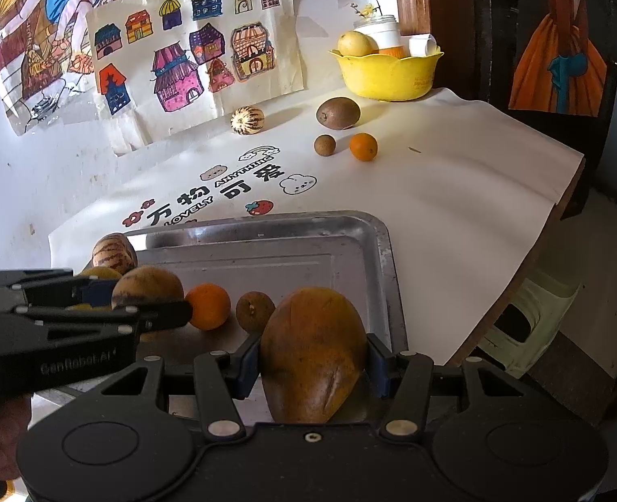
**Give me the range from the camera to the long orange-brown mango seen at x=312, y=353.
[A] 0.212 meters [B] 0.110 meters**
B

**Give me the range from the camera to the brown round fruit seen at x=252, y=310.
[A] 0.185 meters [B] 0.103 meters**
A

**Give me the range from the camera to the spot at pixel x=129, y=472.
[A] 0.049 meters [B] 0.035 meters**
B

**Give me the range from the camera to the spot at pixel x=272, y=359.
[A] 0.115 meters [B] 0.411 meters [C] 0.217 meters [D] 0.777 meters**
A

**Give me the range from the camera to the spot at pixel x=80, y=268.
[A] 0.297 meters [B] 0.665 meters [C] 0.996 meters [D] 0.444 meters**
A

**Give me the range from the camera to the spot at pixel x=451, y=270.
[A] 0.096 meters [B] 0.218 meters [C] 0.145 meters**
B

